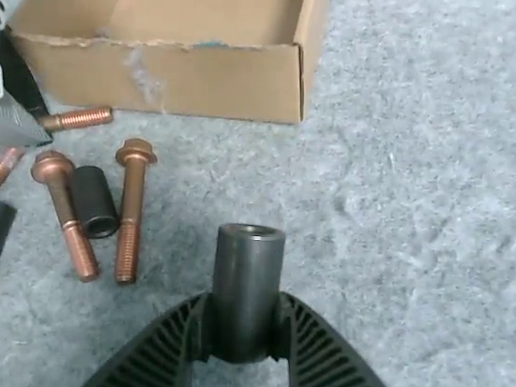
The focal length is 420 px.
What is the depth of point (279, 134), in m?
0.23
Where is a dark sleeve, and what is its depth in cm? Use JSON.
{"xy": [248, 266], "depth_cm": 11.8}
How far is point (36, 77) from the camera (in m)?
0.24
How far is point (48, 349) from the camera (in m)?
0.18
